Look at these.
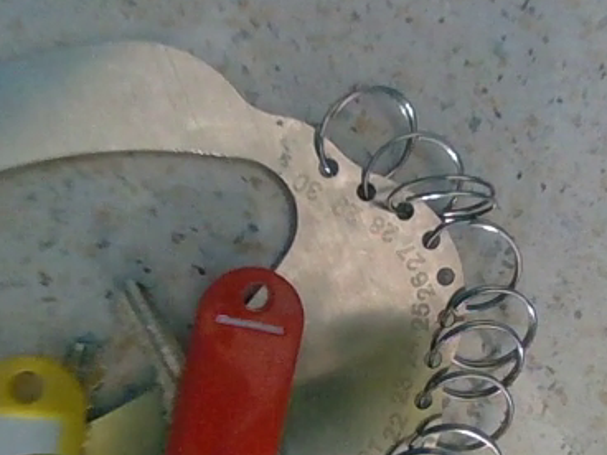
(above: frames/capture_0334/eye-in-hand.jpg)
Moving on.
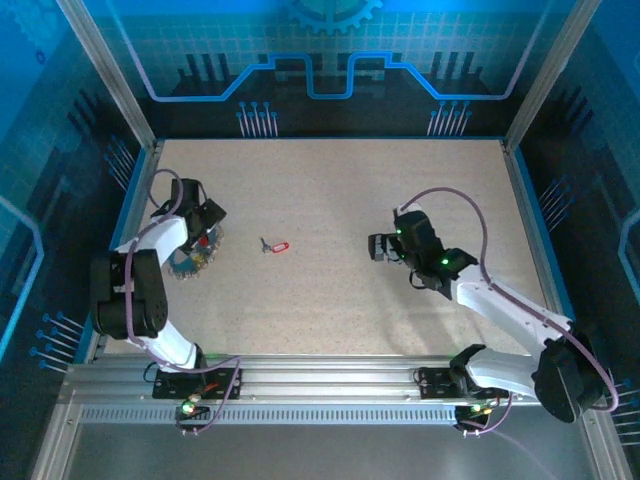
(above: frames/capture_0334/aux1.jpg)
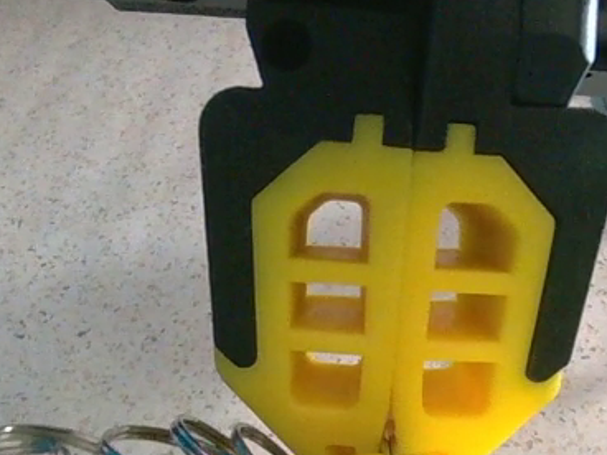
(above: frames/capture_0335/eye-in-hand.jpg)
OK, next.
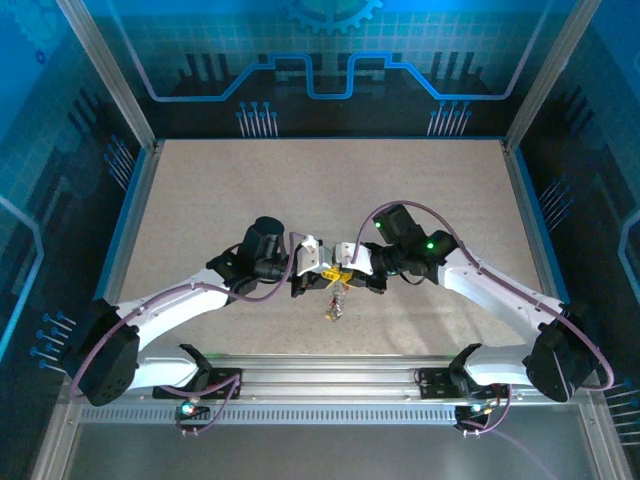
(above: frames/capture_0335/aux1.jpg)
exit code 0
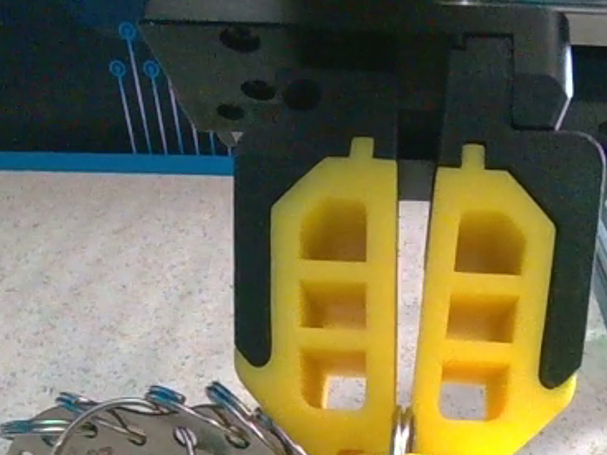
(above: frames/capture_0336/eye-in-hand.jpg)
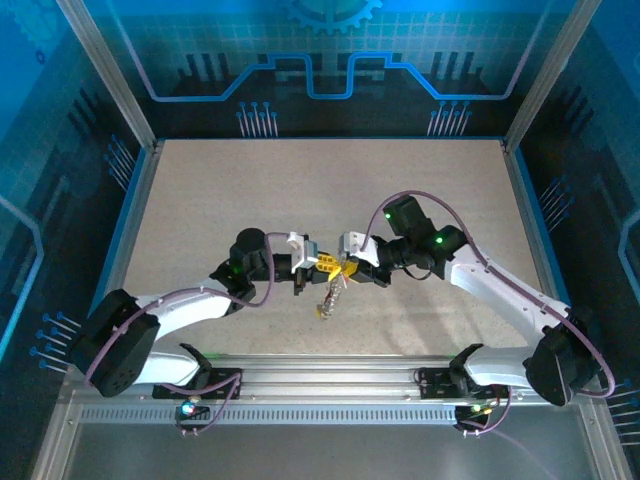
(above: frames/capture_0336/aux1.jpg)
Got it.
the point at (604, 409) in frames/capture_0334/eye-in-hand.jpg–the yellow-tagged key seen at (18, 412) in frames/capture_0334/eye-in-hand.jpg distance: 13.6cm.
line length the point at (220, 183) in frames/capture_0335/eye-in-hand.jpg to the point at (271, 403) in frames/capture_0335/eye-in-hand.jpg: 3.3cm.
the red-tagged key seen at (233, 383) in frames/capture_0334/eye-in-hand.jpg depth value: 13.0cm.
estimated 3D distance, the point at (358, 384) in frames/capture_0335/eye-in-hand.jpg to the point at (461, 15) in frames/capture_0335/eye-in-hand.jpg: 5.4cm.
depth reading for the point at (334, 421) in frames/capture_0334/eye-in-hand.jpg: 14.4cm.
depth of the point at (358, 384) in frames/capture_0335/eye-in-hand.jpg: 9.5cm.
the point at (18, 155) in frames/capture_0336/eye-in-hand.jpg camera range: 77.5cm.
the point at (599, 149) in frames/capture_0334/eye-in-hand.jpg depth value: 15.8cm.
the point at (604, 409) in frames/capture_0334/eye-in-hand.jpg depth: 15.7cm.
